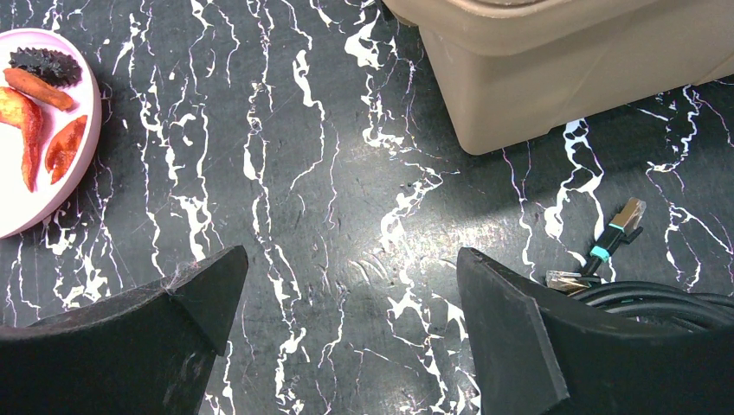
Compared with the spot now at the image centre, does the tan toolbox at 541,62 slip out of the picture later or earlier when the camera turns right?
later

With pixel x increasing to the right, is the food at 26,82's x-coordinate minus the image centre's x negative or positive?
negative

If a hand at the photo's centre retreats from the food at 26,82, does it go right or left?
right

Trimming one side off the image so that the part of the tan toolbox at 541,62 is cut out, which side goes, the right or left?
right

